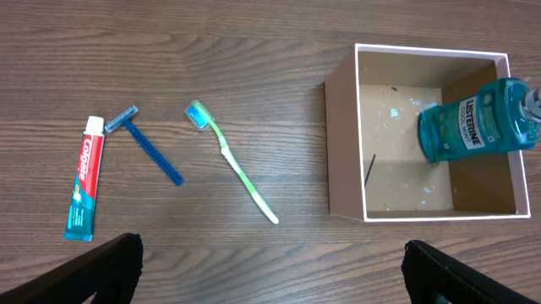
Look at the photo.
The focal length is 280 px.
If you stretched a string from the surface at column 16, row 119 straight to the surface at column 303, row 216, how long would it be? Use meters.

approx 0.375 meters

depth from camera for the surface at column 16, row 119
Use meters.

I'd estimate 0.331 meters.

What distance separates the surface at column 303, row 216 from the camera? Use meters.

Close to 0.358 meters.

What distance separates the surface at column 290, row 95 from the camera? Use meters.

0.381 meters, roughly.

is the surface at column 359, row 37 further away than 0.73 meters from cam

No.

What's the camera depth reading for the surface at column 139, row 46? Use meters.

0.364 meters.

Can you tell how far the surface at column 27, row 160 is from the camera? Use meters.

I'd estimate 0.325 meters.

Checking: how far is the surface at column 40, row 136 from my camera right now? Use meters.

Roughly 0.331 meters from the viewpoint.

